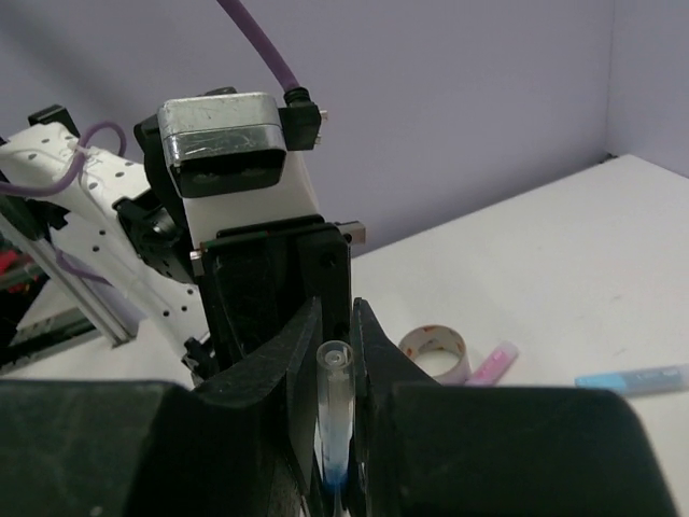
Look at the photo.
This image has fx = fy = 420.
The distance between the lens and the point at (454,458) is 0.03 metres.
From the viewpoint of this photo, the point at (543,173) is 0.83 metres away.
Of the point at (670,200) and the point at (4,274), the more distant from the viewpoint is the point at (4,274).
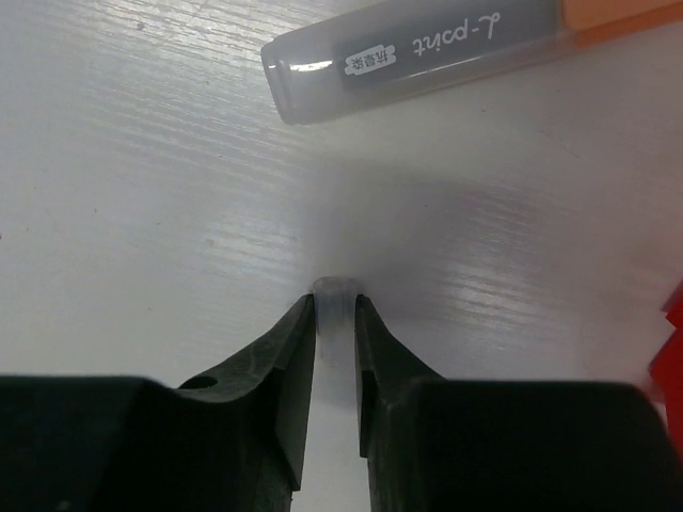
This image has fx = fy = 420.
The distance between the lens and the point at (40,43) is 0.12 metres.
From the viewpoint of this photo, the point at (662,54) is 0.11 metres away.
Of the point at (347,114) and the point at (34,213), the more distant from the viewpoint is the point at (34,213).
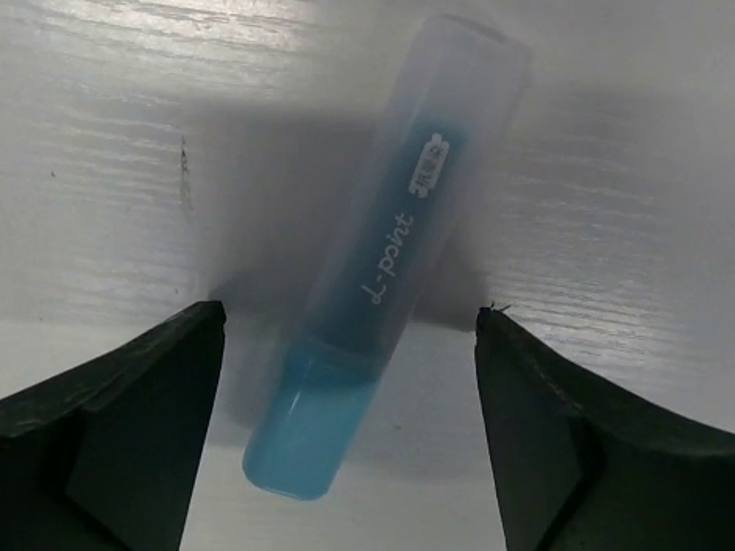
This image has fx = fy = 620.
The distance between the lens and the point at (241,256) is 0.15 metres.
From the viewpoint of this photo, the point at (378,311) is 0.14 metres away.
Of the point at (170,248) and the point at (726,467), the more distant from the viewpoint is the point at (170,248).
